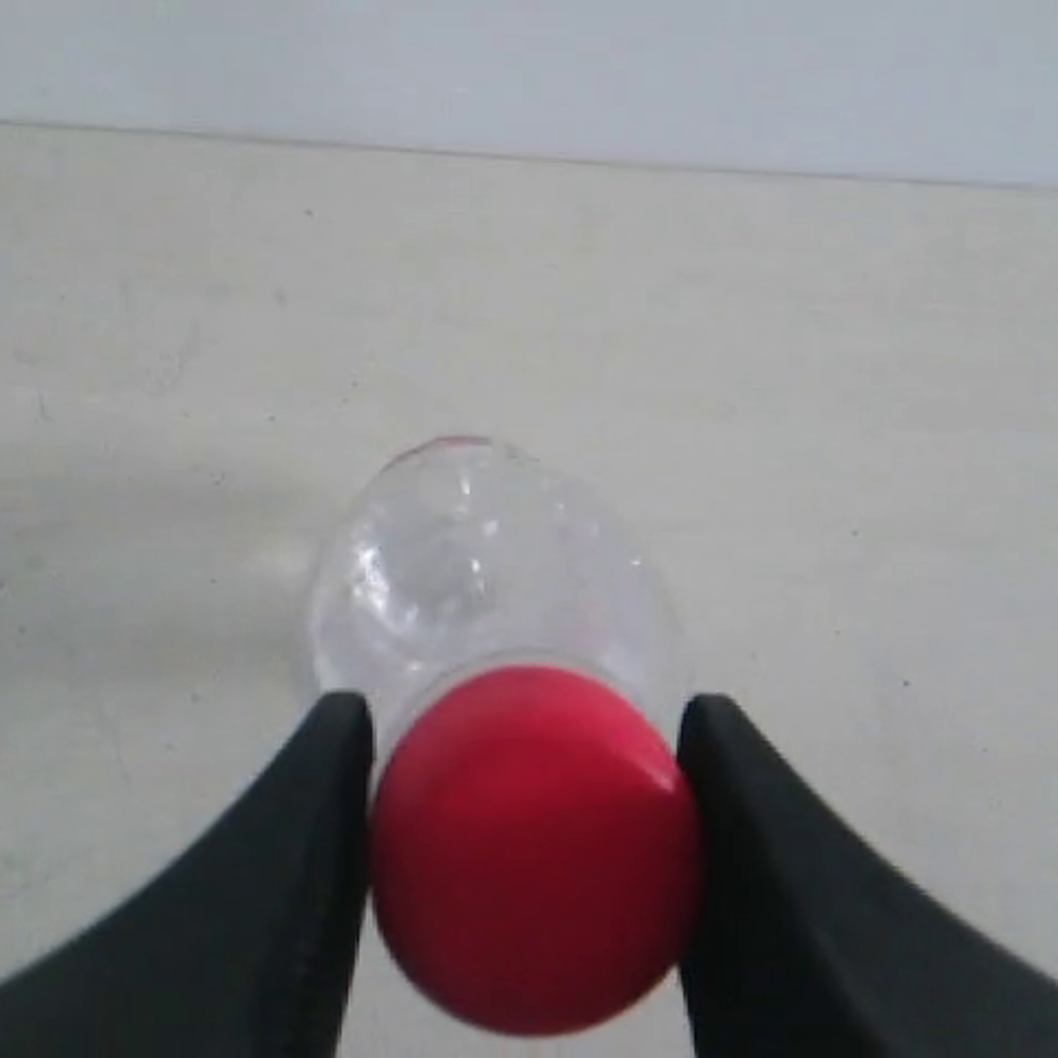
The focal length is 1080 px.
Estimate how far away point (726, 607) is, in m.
0.34
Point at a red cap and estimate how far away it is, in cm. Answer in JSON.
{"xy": [536, 832], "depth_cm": 9.2}
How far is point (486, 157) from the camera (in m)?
0.42
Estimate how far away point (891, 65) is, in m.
0.38
